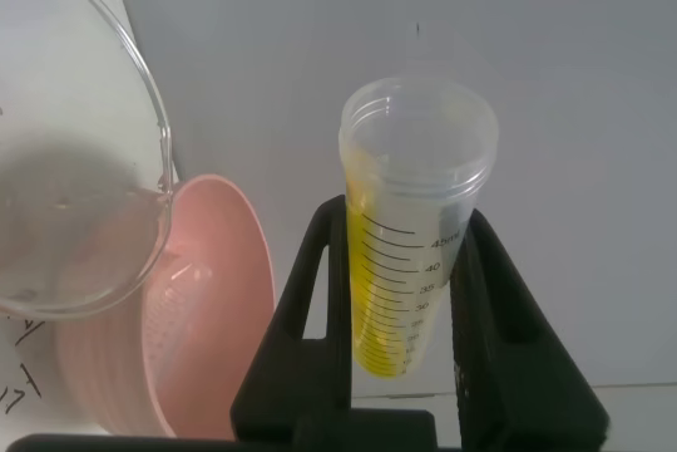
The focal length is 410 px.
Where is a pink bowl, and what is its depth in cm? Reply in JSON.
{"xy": [124, 355], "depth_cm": 15.6}
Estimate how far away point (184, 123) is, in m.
0.30
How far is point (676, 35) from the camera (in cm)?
25.9
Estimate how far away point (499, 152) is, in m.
0.30
